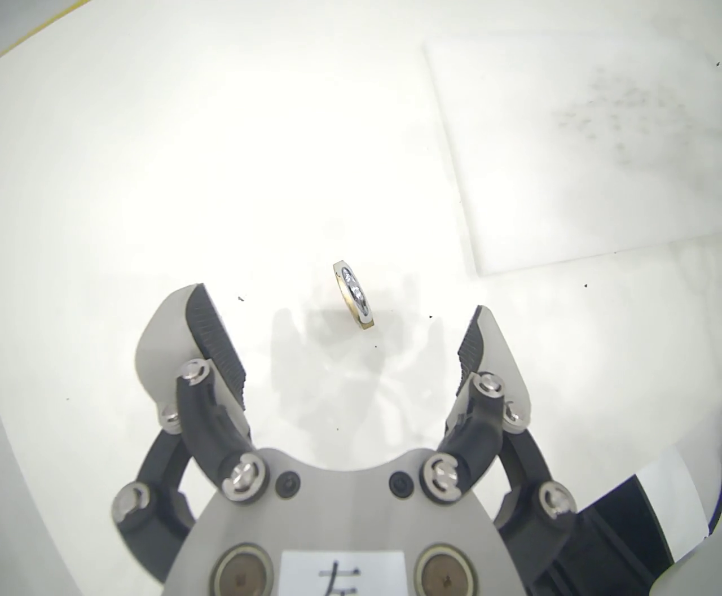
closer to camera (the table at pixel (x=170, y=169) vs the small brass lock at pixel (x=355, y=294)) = the small brass lock
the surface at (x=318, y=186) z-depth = 19.9 cm
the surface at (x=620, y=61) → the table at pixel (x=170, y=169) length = 39.6 cm
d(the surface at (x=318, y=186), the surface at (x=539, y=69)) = 20.8 cm
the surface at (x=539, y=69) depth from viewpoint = 20.5 cm
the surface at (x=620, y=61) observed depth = 20.6 cm
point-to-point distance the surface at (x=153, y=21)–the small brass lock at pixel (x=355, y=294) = 31.3 cm
